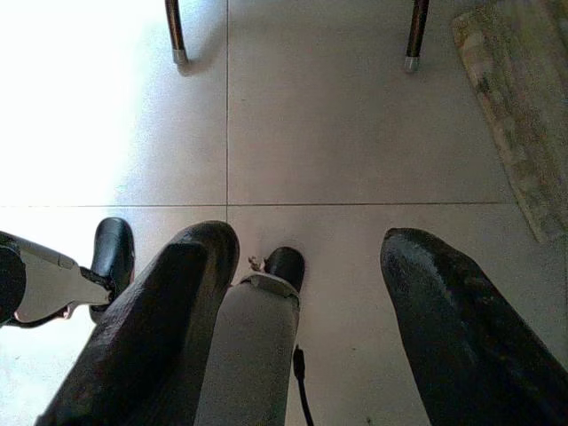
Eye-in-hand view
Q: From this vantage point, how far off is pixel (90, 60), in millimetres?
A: I'd say 688 millimetres.
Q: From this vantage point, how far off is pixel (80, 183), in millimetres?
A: I'd say 672 millimetres.
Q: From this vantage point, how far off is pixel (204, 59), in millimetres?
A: I'd say 667 millimetres.
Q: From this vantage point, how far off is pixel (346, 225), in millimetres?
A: I'd say 641 millimetres.
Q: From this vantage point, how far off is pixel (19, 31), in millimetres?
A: I'd say 704 millimetres.
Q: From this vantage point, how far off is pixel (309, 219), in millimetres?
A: I'd say 647 millimetres.
